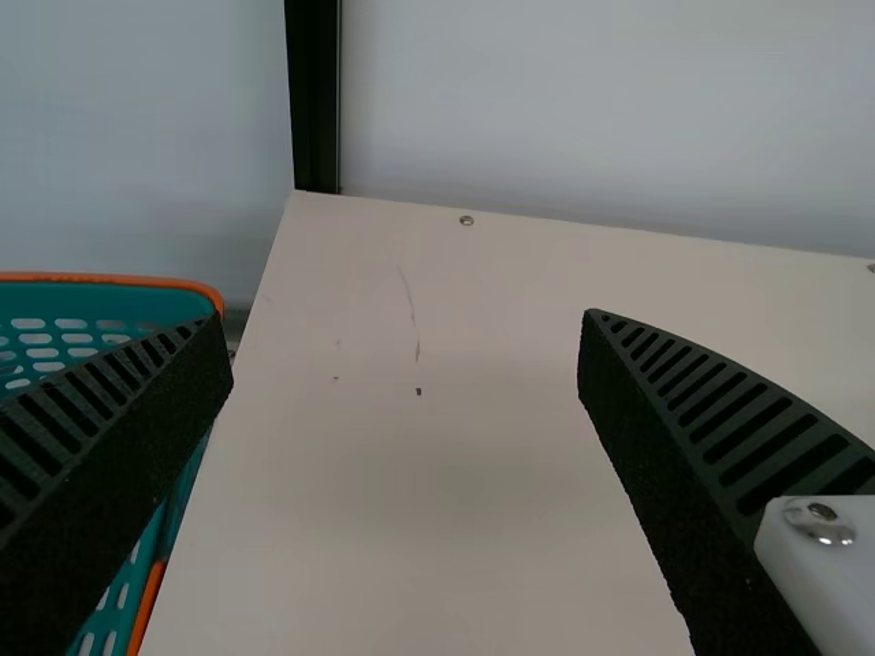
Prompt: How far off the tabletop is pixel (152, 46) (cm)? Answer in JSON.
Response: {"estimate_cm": 9.9}

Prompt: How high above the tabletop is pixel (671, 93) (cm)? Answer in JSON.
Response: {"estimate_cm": 12.2}

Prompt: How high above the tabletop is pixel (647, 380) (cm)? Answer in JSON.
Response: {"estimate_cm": 23.3}

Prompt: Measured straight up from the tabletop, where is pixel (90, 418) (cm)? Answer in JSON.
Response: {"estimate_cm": 22.4}

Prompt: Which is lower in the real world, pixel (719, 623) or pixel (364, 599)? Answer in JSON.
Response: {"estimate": "pixel (364, 599)"}

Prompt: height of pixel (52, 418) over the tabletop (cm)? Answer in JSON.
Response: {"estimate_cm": 22.5}

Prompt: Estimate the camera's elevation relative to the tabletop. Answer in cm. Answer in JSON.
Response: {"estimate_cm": 30.6}

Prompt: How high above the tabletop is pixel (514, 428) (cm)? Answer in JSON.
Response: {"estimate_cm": 0.0}

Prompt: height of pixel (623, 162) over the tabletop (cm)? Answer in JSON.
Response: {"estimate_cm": 4.8}

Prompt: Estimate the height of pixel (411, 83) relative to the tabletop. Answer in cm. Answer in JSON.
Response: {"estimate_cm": 9.7}

